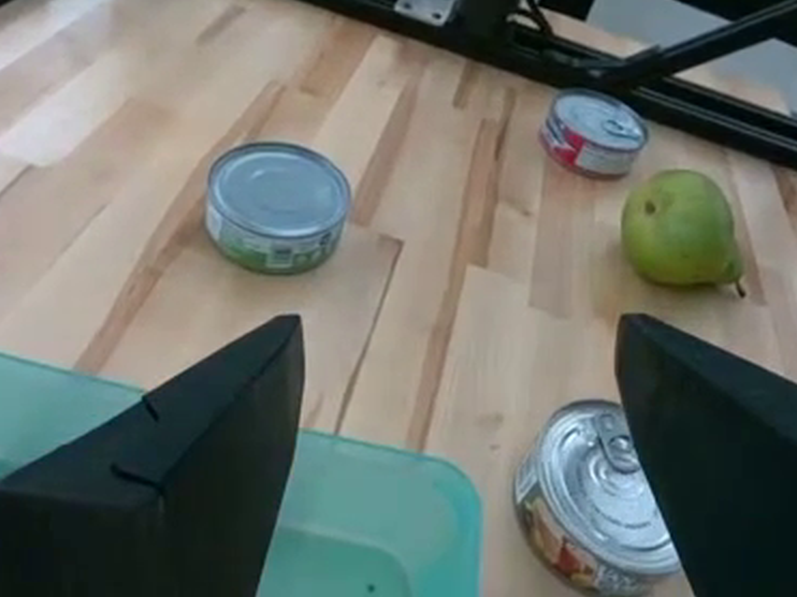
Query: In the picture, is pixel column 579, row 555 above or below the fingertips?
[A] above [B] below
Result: [B] below
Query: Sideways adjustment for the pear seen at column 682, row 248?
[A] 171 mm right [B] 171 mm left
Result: [A] 171 mm right
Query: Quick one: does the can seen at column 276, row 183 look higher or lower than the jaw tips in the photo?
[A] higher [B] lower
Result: [A] higher
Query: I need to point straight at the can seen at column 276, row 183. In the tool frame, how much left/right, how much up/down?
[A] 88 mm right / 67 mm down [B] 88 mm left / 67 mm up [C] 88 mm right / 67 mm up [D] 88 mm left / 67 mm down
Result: [D] 88 mm left / 67 mm down
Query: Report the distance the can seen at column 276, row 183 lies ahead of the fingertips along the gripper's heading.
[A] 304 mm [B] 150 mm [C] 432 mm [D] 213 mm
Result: [A] 304 mm
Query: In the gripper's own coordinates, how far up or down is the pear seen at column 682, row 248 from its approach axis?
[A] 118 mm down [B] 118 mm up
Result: [A] 118 mm down
